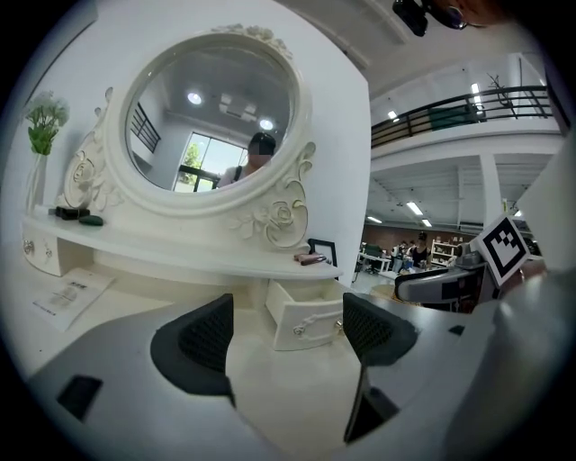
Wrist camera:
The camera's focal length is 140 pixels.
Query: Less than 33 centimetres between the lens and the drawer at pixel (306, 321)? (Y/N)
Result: Y
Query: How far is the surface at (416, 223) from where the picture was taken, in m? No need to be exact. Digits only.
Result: 3.93
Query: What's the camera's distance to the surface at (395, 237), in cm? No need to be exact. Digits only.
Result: 445
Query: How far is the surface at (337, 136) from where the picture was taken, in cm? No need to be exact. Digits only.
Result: 46
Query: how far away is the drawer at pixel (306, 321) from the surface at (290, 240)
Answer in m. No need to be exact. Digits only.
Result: 0.23
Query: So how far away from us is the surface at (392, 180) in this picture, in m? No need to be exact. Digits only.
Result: 2.74
